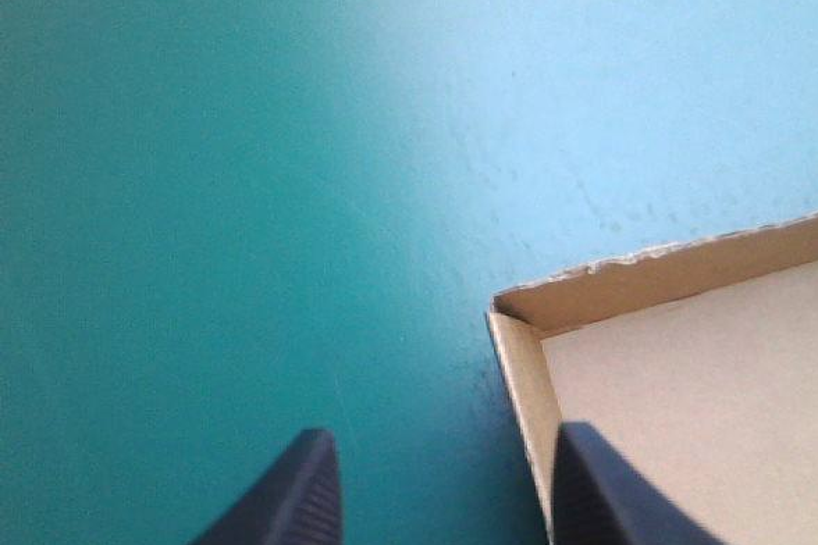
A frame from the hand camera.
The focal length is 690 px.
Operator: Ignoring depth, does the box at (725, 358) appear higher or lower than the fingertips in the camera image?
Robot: In the camera image, the box at (725, 358) appears higher than the fingertips.
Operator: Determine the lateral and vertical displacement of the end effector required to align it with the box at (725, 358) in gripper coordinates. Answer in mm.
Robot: It's 131 millimetres to the right and 68 millimetres down in the gripper's frame.
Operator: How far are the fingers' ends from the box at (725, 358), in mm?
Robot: 237 millimetres in a straight line.
